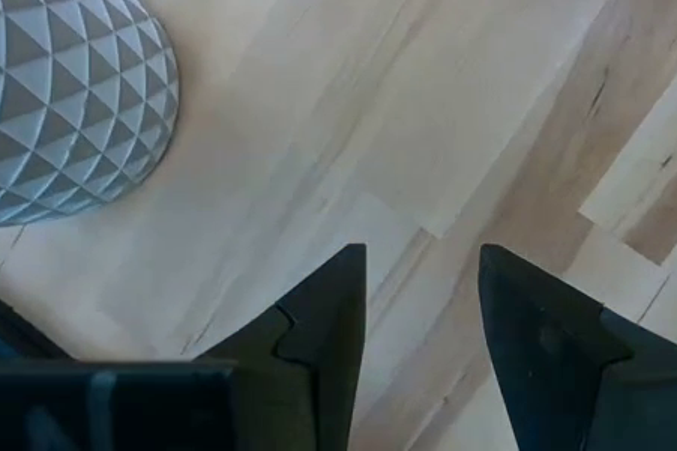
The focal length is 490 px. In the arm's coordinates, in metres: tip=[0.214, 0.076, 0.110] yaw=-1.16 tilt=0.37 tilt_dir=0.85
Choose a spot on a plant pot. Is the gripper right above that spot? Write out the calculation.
Plant pot: pixel (38, 128)
Where the gripper would land: (451, 220)
Gap right in the picture ≈ -0.139 m
Gap up in the picture ≈ 0.038 m
Picture right, in the arm's axes = (cos(yaw), sin(yaw)) = (cos(-1.16), sin(-1.16)) = (0.399, -0.917)
Picture up, in the arm's axes = (-sin(yaw), cos(yaw)) = (0.917, 0.399)
Move = gap right * picture right + gap up * picture up = -0.139 * (0.399, -0.917) + 0.038 * (0.917, 0.399) = (-0.021, 0.143) m
Target = tip + move = (0.214, 0.076) + (-0.021, 0.143) = (0.193, 0.219) m
Length of the move = sqrt((-0.021)^2 + 0.143^2) = 0.145 m
Lined up (within 0.02 m)? 0.145 >= 0.02, so no
